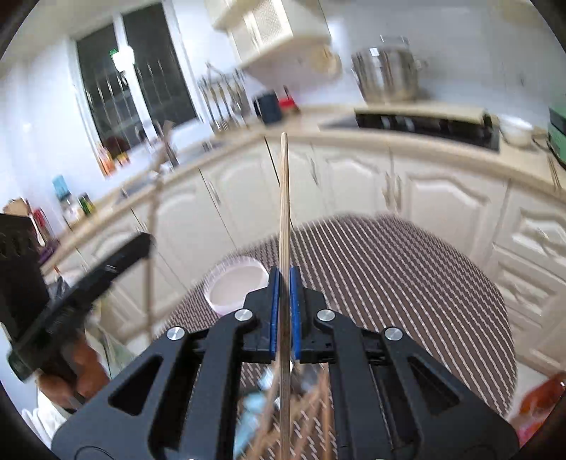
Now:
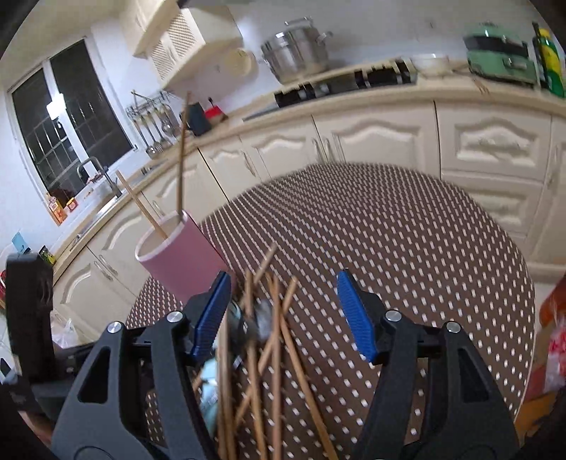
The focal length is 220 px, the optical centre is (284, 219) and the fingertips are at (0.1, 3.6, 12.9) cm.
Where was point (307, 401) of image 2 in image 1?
[325, 445]
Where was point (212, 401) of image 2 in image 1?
[249, 425]
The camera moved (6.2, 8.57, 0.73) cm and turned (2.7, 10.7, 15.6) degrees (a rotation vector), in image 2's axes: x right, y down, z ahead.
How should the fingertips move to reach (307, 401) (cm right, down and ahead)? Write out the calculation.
In image 1: (325, 445)
Lens distortion: too large to triangulate
Depth by eye: about 12.5 cm
Right of the camera: about 1.8 cm
Down from the camera: about 14.0 cm
Offset = (right, down, depth) - fingertips = (1.8, 14.0, 12.5) - (0.1, 3.6, 12.9) = (1.7, 10.4, -0.4) cm
Between the fingers? no
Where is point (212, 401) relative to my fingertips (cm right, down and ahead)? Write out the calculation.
In image 1: (249, 425)
Lens distortion: too large to triangulate
Depth by eye: about 14.0 cm
Right of the camera: about -6.5 cm
Down from the camera: about 16.6 cm
Offset = (right, down, depth) - fingertips = (-6.5, 16.6, 14.0) - (0.1, 3.6, 12.9) = (-6.6, 13.0, 1.1) cm
Between the fingers? no
